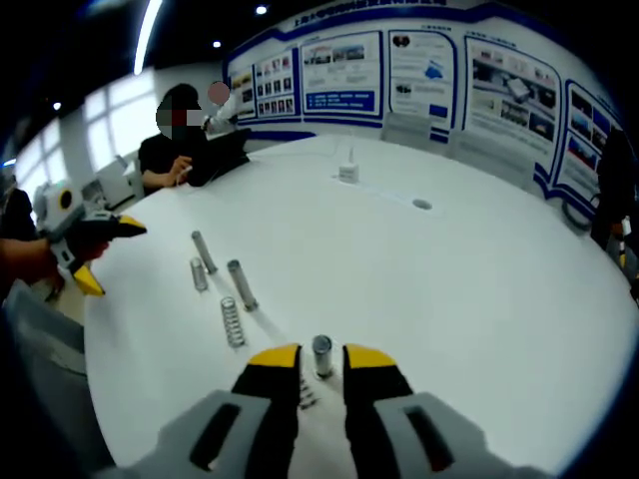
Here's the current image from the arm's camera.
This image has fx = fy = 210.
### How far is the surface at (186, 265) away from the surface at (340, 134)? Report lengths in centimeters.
245.1cm.

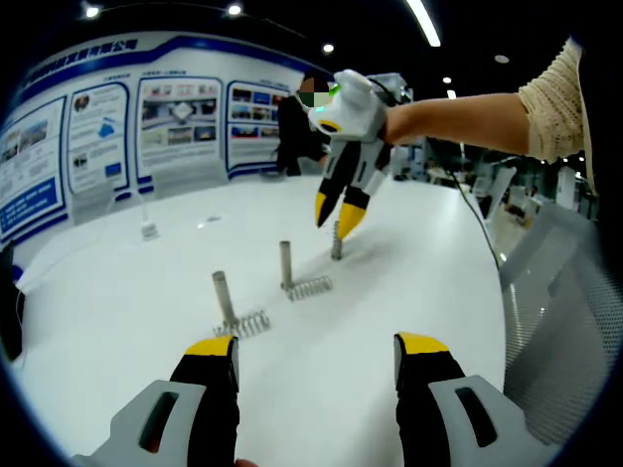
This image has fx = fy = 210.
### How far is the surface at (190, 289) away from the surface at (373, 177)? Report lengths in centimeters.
25.9cm.

